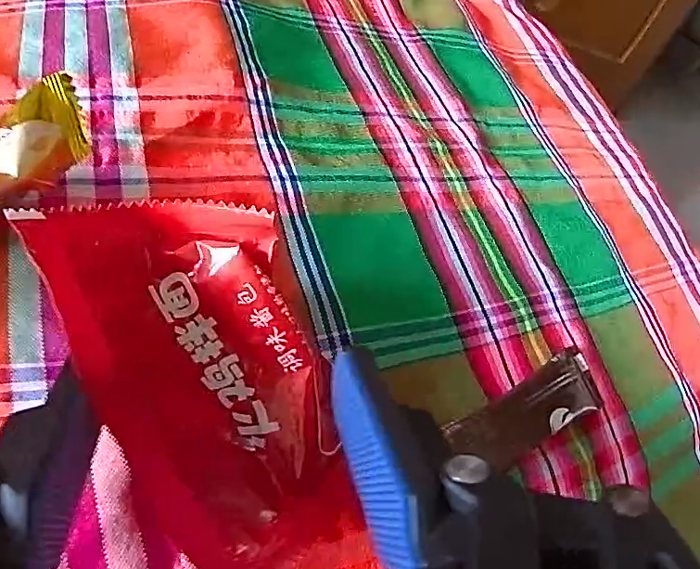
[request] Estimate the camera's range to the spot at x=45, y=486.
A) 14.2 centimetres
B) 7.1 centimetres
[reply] B
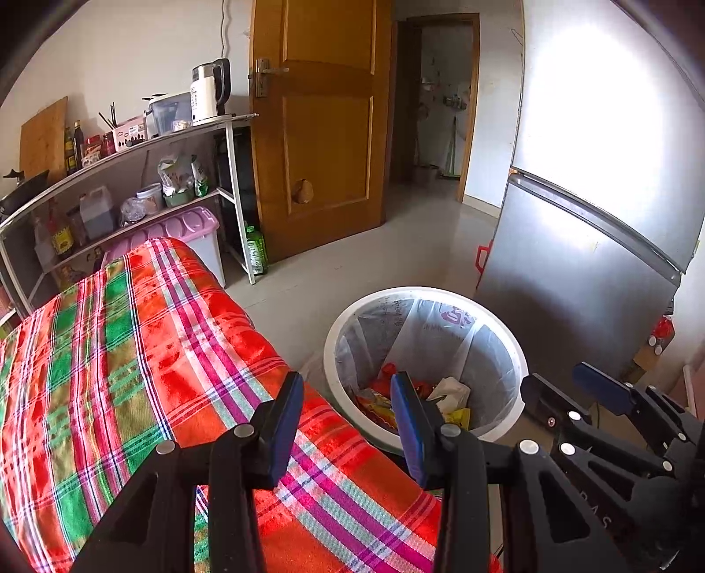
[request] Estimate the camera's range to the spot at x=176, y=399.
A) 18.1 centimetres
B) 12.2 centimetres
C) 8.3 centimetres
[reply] A
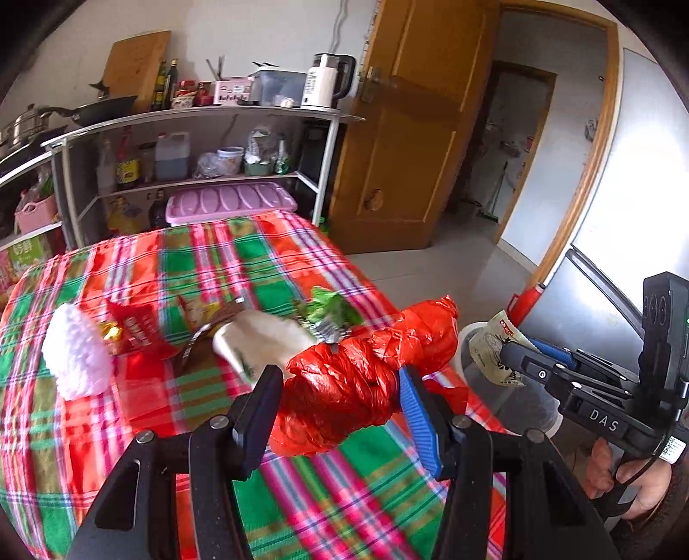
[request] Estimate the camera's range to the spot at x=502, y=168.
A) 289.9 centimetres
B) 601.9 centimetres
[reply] A
